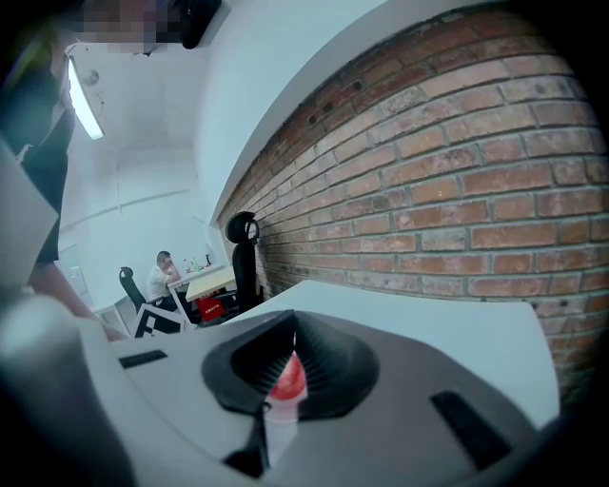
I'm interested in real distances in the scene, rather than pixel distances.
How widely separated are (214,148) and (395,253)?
130.9 cm

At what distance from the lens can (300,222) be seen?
619mm

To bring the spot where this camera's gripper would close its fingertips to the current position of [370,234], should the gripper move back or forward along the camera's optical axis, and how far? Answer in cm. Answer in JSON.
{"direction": "forward", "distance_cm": 29.1}

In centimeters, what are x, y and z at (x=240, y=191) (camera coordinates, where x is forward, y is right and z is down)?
(104.7, -47.7, -40.9)

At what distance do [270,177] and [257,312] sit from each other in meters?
0.63

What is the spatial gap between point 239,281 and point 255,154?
63.5 centimetres

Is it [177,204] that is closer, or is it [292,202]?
[292,202]

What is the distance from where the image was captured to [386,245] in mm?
369

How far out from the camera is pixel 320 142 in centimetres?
42.7

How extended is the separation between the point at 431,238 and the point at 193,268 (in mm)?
2191

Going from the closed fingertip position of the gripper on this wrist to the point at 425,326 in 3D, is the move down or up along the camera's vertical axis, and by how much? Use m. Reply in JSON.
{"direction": "down", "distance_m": 0.127}

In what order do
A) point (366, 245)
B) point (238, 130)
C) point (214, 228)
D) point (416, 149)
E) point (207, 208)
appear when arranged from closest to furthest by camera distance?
point (416, 149)
point (366, 245)
point (238, 130)
point (207, 208)
point (214, 228)

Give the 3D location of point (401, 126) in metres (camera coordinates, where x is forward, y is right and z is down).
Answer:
(0.245, 0.238, -0.281)

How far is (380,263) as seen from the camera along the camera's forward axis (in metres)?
0.40

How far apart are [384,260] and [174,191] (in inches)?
109.24

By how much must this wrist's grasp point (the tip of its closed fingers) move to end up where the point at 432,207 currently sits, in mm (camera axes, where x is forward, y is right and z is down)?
(151, 307, -135)

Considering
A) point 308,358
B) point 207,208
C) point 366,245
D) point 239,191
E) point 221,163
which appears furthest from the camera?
point 207,208

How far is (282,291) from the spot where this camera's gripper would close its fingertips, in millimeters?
865

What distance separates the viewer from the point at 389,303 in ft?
1.14

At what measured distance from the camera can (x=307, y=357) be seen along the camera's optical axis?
0.09 m

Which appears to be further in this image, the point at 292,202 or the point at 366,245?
the point at 292,202

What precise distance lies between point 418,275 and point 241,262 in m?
0.68

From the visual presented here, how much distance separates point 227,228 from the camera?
2.091 feet

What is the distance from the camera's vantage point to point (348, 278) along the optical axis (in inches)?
19.68

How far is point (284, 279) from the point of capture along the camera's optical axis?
0.85m

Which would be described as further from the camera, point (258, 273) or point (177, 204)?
point (177, 204)

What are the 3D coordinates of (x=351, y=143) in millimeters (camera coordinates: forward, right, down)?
(354, 145, -290)
